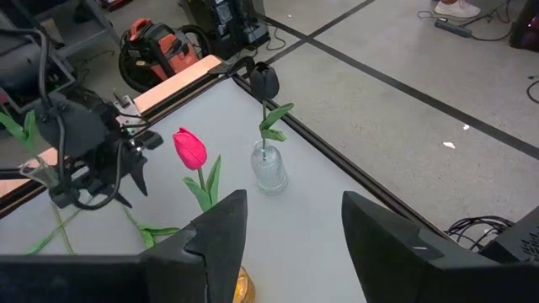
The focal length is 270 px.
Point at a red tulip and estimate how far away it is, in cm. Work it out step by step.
Location: (189, 146)
Edges: (173, 134), (203, 164)
Apparent size = √((203 - 173)² + (164 - 134)²) = 42 px
Physical size ≈ 4.5 cm
Depth = focal length × physical size / apparent size = 270 × 4.5 / 42 = 28.9 cm
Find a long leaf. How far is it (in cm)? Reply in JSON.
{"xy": [280, 112], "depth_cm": 37.1}
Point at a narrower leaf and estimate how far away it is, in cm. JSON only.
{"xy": [203, 197], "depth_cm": 30.5}
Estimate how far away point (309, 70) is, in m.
2.143
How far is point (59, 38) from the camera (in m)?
2.521
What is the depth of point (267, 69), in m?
0.304
